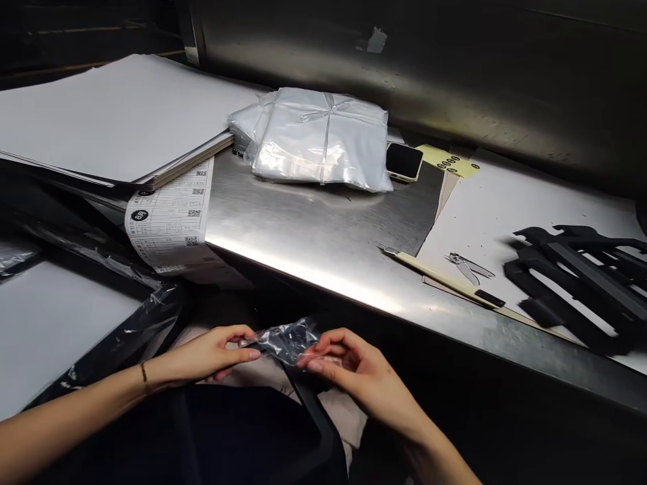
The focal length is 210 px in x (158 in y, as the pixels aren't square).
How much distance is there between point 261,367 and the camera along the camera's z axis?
13.57 inches

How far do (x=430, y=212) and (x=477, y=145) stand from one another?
341mm

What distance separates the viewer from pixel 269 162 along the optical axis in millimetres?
301

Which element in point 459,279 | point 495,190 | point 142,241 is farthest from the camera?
point 495,190

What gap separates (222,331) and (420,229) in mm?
318

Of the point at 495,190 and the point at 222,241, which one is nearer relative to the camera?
the point at 222,241

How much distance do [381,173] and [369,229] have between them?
0.13 metres

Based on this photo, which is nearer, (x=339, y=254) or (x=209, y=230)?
(x=209, y=230)

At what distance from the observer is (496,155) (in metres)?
0.55

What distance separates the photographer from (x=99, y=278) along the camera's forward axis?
373 mm

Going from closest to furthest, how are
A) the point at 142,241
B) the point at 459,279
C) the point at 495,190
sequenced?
the point at 142,241, the point at 459,279, the point at 495,190

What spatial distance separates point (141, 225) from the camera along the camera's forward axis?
212mm

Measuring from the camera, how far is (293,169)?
1.015 feet

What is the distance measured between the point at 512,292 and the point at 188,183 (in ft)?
1.49

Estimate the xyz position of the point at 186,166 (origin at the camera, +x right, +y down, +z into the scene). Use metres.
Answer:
(-0.188, -0.141, 0.260)

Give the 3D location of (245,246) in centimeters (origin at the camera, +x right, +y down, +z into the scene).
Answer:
(-9.0, 0.7, 23.6)

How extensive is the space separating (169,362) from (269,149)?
0.36 m

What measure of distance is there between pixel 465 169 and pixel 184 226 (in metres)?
0.54

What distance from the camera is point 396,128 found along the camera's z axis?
0.53 m

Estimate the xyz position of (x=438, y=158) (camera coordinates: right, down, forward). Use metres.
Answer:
(0.235, -0.237, 0.498)

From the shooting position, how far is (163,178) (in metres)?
0.23

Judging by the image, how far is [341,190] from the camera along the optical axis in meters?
0.35
